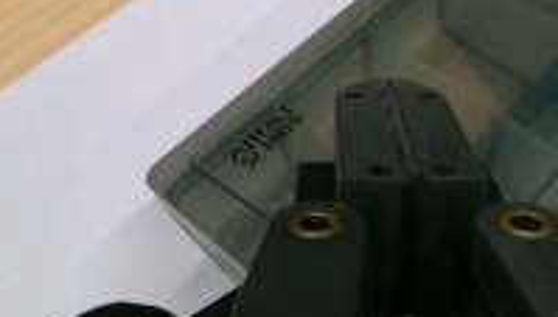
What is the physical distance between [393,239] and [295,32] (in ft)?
0.726

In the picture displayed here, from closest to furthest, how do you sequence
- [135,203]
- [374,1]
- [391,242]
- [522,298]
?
1. [522,298]
2. [391,242]
3. [374,1]
4. [135,203]

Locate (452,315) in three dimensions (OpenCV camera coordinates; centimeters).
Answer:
(2.4, 2.2, 8.4)

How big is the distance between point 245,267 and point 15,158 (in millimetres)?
142

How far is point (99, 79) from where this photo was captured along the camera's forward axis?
0.294 metres

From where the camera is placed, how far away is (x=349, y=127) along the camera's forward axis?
0.313ft

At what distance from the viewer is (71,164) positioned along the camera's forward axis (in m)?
0.271

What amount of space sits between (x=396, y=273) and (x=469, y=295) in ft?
0.034

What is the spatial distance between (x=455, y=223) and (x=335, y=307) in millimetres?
26

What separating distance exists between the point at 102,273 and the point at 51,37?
0.159m

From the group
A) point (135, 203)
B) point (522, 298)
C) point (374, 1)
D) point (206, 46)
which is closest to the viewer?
point (522, 298)

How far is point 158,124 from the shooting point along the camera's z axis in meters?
0.275

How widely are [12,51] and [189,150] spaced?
181 millimetres

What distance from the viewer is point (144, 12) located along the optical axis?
31.2cm

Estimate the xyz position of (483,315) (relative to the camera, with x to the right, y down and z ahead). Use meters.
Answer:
(0.026, 0.020, 0.077)

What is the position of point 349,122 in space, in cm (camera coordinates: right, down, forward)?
(1.1, -0.6, 9.7)

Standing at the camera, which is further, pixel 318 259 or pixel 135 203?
pixel 135 203

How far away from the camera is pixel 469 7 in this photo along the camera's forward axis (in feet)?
0.801

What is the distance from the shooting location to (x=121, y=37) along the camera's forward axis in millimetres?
306

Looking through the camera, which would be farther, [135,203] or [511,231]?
[135,203]

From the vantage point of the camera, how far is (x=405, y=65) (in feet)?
0.803

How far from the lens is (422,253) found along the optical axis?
0.082m

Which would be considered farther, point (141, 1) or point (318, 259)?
point (141, 1)
